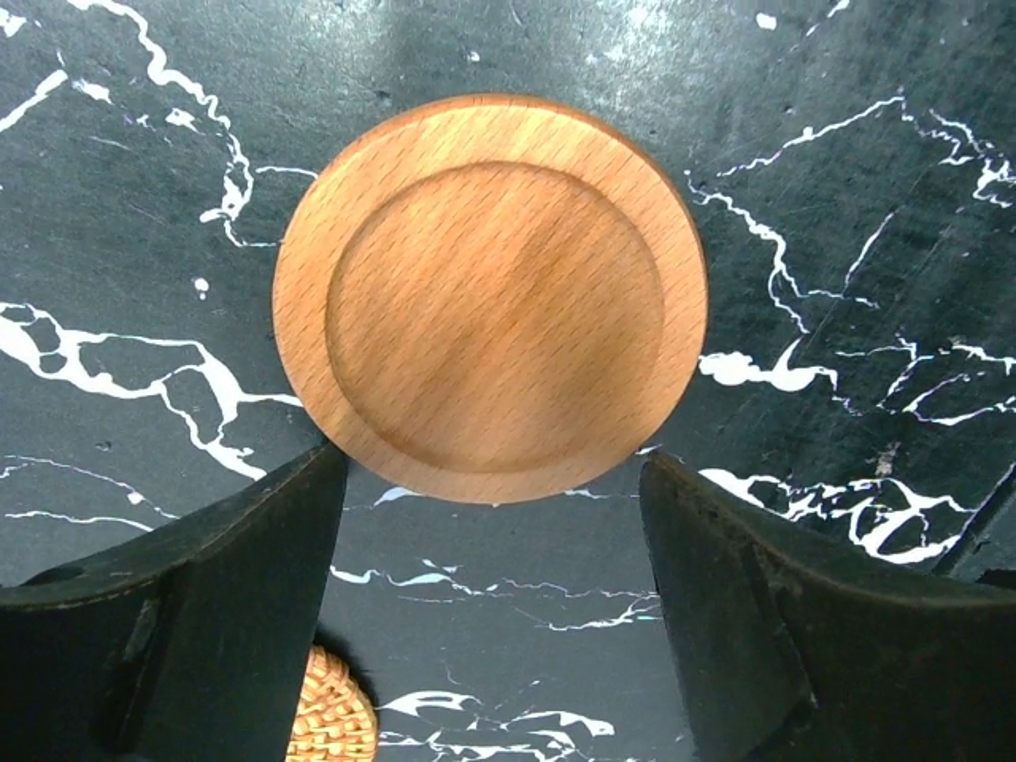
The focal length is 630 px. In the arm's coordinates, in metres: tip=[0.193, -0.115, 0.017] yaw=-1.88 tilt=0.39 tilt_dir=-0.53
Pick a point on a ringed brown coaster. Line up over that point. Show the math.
Ringed brown coaster: pixel (488, 297)
Where the gripper would land: (488, 464)
Error right in the image ≈ -0.001 m
Error up in the image ≈ 0.045 m
Image right, in the arm's axes = (cos(yaw), sin(yaw)) = (cos(-1.88), sin(-1.88)) = (-0.304, -0.953)
Image up, in the arm's axes = (-sin(yaw), cos(yaw)) = (0.953, -0.304)
Move = error right * image right + error up * image up = -0.001 * (-0.304, -0.953) + 0.045 * (0.953, -0.304) = (0.043, -0.013) m
Target = tip + move = (0.193, -0.115) + (0.043, -0.013) = (0.236, -0.128) m
Distance to move = sqrt(0.043^2 + (-0.013)^2) = 0.045 m
Lined up to begin with (within 0.02 m)? 0.045 >= 0.02, so no
